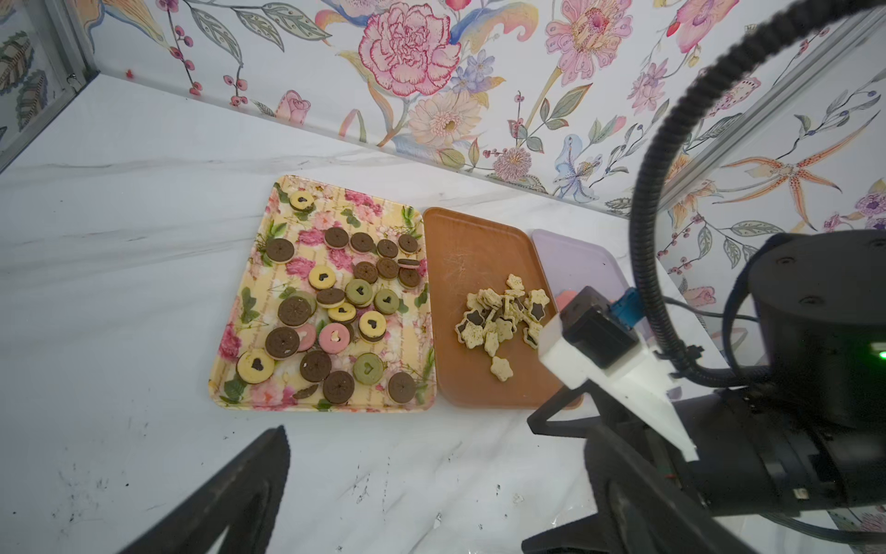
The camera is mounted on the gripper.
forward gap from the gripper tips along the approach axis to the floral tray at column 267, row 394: 147 millimetres.
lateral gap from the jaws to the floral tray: 159 millimetres to the left.
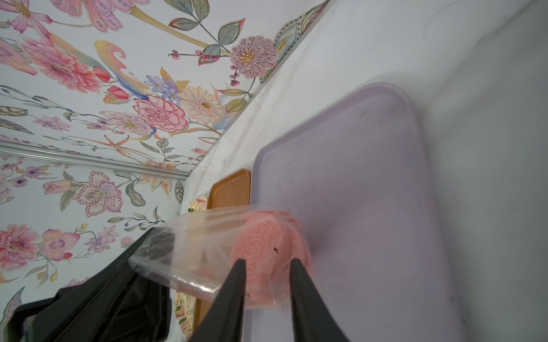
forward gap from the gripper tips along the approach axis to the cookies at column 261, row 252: 10 millimetres.
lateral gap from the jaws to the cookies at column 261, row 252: 4 millimetres to the left.
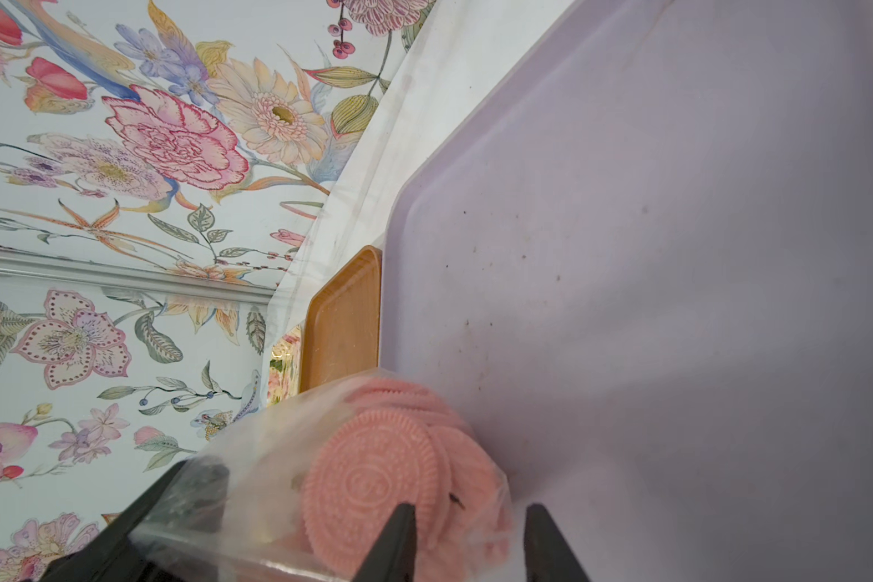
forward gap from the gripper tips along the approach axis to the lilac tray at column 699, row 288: 24 millimetres.
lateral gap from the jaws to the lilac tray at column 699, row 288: 56 millimetres to the right.
